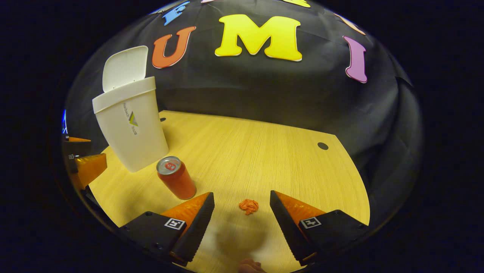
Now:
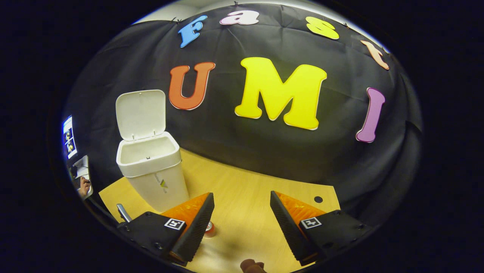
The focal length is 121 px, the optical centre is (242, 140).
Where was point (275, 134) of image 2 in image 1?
[258, 67]
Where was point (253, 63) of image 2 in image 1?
[230, 18]
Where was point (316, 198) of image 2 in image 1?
[320, 144]
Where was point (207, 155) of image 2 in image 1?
[192, 109]
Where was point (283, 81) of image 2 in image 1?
[259, 26]
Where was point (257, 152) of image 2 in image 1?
[242, 92]
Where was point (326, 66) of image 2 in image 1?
[299, 19]
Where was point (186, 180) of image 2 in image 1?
[169, 133]
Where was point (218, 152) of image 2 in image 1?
[202, 102]
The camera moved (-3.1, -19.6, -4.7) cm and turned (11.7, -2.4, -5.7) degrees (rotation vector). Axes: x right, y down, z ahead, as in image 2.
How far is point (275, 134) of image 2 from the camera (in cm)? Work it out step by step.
In image 1: (258, 67)
Lens distortion: too large to triangulate
Estimated depth ≈ 51.2 cm
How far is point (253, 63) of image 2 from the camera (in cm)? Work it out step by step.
In image 1: (230, 18)
Lens distortion: too large to triangulate
Estimated depth ≈ 42.8 cm
